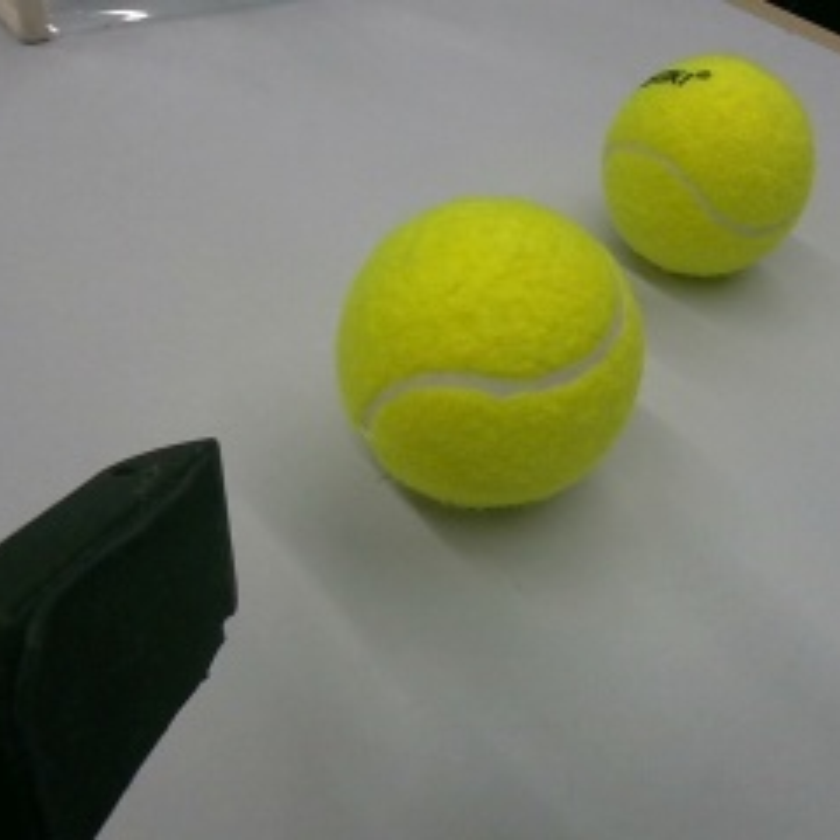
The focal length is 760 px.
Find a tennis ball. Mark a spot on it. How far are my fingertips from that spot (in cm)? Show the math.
Where the fingertips would meet: at (594, 463), depth ≈ 11.2 cm
Tennis ball: at (491, 323), depth ≈ 13.7 cm
Forward = object depth − fingertip depth = 13.7 − 11.2 = 2.5 cm
Right of the fingertips ≈ -1.6 cm
Down from the fingertips ≈ -2.4 cm
Distance = √(forward² + right² + down²) = √(2.5² + (-1.6)² + (-2.4)²) = 3.8 cm
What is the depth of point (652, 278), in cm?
25.2
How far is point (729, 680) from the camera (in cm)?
15.9
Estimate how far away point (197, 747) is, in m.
0.14
